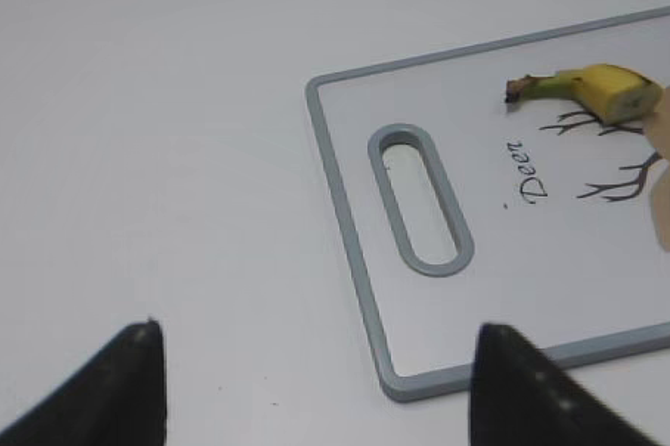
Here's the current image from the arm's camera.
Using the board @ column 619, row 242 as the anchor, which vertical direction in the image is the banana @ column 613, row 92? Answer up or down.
Up.
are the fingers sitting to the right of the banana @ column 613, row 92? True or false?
False.
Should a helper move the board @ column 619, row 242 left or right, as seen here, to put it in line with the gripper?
Left.
